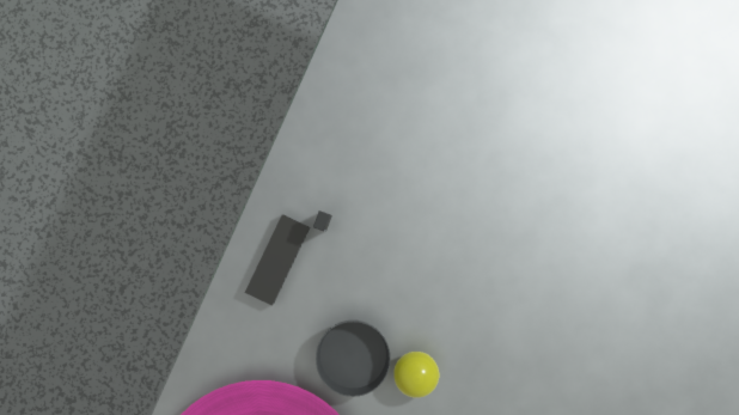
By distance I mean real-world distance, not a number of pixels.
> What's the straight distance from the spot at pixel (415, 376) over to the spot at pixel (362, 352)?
6.2 cm
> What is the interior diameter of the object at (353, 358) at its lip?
6.8 cm
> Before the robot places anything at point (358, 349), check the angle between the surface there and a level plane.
0 degrees
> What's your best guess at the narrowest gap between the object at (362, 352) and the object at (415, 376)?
0.6 cm
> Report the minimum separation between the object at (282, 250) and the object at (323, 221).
0.5 cm
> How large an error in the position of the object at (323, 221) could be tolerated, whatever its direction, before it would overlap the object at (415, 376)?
13.9 cm
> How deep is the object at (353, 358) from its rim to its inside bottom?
2.2 cm
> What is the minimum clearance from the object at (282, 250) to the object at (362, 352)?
5.6 cm
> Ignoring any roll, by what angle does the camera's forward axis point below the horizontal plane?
88 degrees
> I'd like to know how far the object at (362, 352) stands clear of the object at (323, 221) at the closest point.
8.6 cm
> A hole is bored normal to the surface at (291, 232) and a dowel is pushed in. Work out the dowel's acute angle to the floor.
90 degrees
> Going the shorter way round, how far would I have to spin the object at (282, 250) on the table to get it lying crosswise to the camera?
65 degrees
